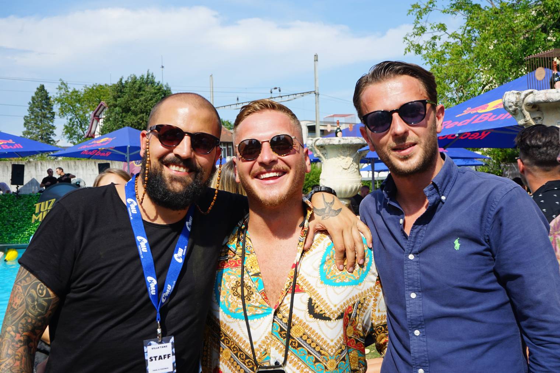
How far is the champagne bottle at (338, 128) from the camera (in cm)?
889.8
